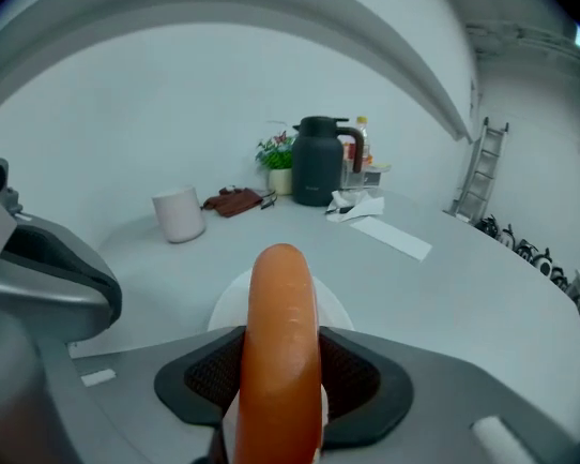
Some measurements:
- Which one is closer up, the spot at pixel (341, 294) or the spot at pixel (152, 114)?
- The spot at pixel (341, 294)
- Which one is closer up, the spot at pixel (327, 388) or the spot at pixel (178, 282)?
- The spot at pixel (327, 388)
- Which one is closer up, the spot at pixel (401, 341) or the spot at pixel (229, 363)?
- The spot at pixel (229, 363)
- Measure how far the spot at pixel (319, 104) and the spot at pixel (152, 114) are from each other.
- Roughly 21.8 in
